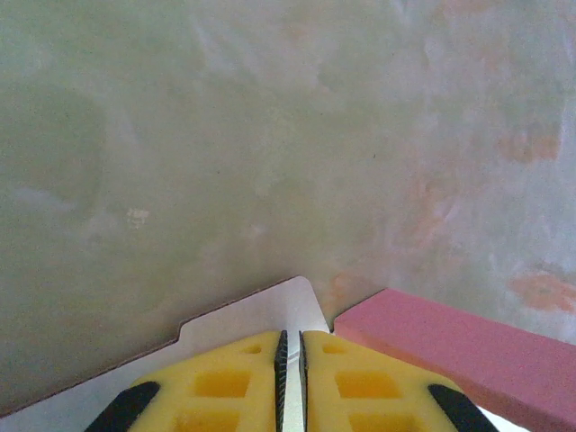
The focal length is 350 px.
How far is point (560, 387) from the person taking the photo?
0.07 metres

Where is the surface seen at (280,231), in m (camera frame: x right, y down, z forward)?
(-0.002, 0.004, 0.093)

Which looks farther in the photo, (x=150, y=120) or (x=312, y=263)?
(x=312, y=263)

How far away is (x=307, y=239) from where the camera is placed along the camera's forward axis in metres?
0.10

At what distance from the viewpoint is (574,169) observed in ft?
0.76

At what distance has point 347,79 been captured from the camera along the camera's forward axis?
10.0 cm

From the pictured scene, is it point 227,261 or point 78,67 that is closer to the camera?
point 78,67

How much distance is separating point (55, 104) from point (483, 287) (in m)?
0.18

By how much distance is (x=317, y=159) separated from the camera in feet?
0.32

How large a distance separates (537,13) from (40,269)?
0.724 feet

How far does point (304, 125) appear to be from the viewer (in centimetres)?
9.3

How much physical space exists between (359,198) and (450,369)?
52 millimetres

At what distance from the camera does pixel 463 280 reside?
15.7cm

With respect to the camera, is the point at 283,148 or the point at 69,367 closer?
the point at 69,367

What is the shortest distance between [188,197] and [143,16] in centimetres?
3.6

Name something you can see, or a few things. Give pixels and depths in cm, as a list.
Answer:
- paper box (225,331): 8.2 cm

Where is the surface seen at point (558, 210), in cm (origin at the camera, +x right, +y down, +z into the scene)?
(17.1, -0.3, 22.1)

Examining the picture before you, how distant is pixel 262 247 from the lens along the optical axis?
3.55 inches
